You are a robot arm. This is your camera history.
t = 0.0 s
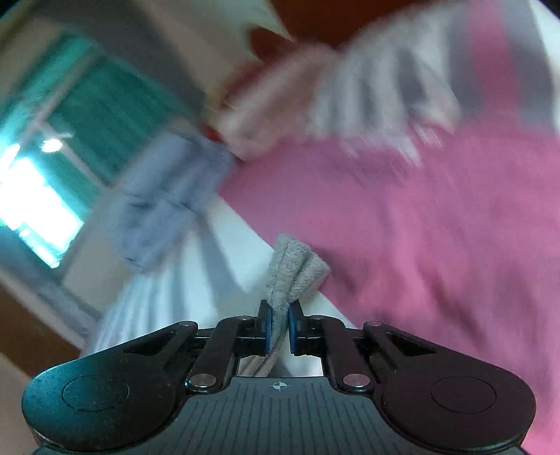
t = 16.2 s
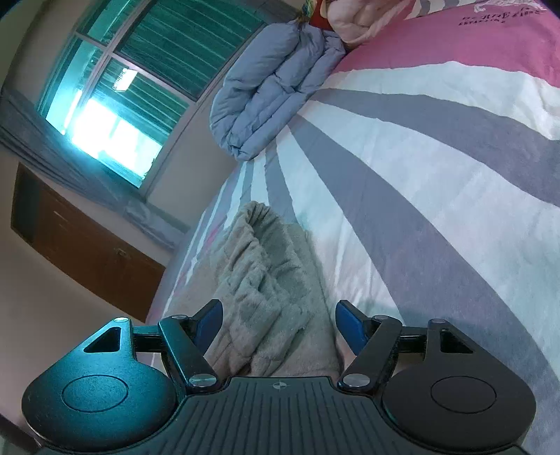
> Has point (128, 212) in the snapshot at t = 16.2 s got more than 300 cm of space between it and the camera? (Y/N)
N
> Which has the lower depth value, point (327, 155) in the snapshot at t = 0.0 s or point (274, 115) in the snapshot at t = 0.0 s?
point (327, 155) in the snapshot at t = 0.0 s
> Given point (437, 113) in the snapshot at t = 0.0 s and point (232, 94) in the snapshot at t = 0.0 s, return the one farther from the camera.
point (232, 94) in the snapshot at t = 0.0 s
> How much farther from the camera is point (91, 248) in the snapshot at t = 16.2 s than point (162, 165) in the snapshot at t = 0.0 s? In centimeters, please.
112.1 cm
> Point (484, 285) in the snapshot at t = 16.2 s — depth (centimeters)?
10.4 cm
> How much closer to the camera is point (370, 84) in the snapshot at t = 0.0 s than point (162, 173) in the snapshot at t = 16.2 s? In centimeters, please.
134.8 cm
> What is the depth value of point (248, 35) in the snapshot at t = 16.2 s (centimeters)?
138.3 cm
